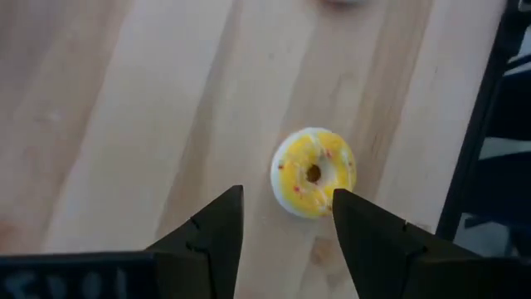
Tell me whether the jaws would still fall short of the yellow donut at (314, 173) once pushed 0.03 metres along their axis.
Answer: Yep.
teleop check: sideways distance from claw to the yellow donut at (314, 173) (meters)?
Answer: right: 0.017
